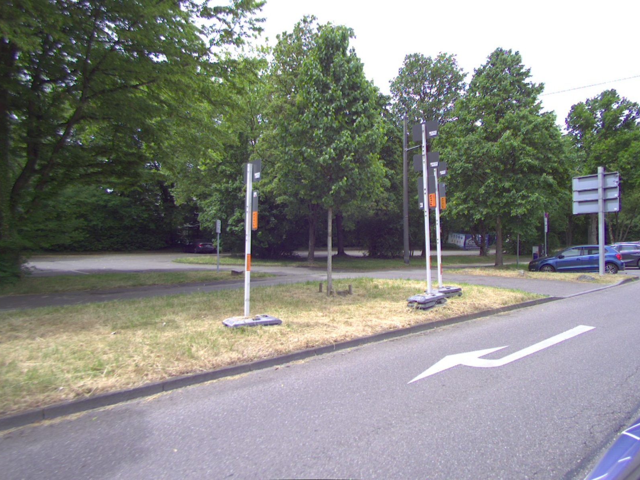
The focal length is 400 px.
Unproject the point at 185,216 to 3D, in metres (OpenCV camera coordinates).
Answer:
(-15.03, -2.55, 44.00)

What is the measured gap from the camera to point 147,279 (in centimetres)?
1332

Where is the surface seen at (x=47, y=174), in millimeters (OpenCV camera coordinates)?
(-8221, -1903, 11869)

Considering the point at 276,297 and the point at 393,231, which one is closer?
the point at 276,297

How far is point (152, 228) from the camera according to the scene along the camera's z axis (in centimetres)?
3904

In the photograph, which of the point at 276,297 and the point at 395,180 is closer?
the point at 276,297

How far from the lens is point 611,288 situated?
42.2 ft

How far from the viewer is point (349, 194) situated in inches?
397

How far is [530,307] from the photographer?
907cm

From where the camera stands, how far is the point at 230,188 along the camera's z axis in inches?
921

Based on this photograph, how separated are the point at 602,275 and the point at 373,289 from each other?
10585 mm

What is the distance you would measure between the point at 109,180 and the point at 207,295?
7391mm

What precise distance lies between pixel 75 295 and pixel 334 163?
735 cm

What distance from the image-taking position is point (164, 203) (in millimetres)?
39612

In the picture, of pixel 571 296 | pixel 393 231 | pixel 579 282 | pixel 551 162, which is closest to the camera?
pixel 571 296

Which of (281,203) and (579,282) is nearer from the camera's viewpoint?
(579,282)

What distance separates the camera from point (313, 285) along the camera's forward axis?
11646mm

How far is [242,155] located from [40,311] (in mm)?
18821

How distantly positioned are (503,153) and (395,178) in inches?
332

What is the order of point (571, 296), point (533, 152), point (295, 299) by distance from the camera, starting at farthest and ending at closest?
point (533, 152) → point (571, 296) → point (295, 299)

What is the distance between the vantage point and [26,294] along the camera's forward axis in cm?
1037

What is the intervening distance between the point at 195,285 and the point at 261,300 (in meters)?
4.67

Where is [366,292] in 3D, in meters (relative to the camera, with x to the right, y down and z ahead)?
(1.18, 1.29, 10.12)
